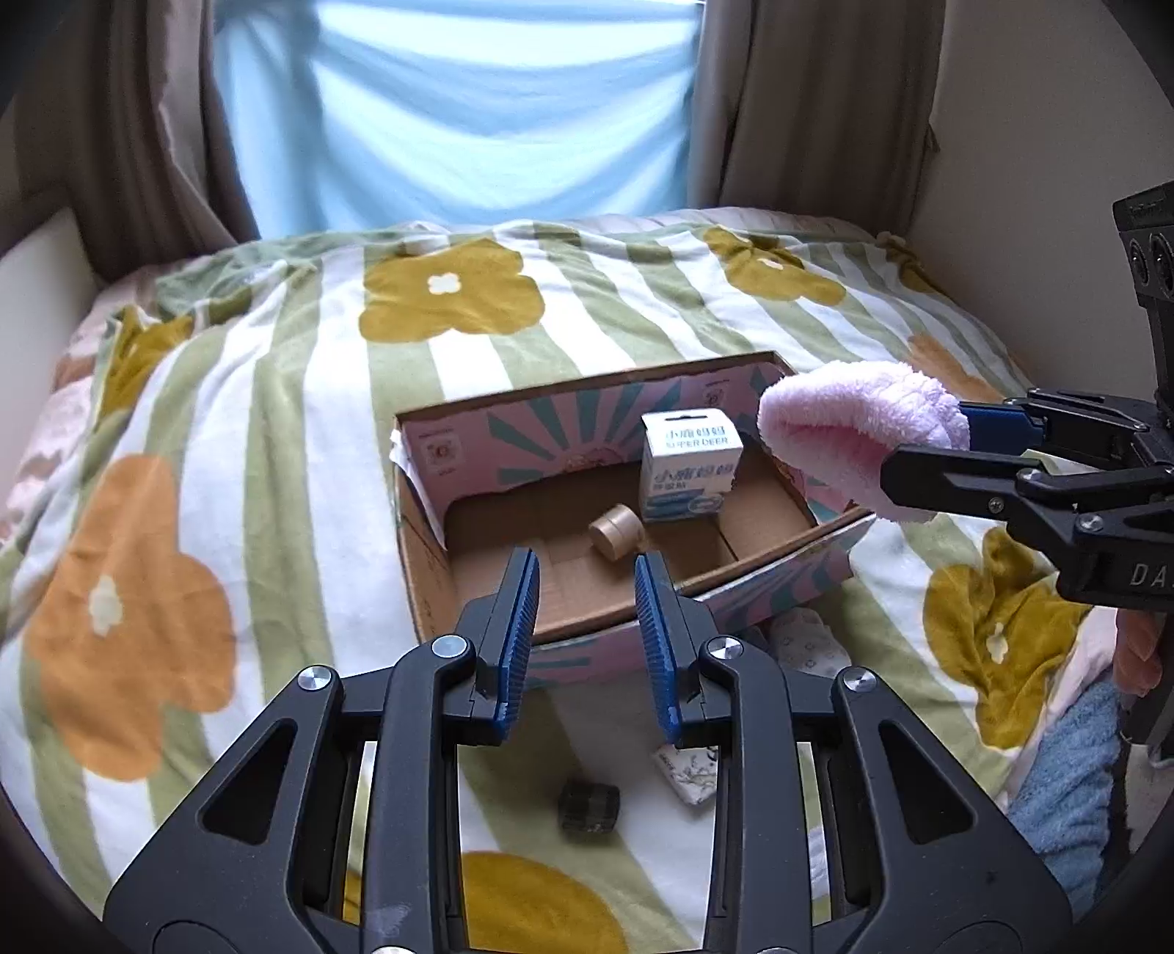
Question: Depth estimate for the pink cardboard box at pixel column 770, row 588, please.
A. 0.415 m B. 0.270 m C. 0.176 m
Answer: B

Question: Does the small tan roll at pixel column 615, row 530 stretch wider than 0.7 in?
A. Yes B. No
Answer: A

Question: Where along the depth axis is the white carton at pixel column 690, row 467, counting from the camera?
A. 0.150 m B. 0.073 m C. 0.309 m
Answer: C

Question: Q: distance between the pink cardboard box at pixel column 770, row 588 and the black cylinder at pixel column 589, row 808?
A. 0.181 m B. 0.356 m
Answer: A

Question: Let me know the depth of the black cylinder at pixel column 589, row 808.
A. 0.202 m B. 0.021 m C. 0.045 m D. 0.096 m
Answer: A

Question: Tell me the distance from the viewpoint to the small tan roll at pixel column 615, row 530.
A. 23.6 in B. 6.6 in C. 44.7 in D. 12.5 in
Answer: D

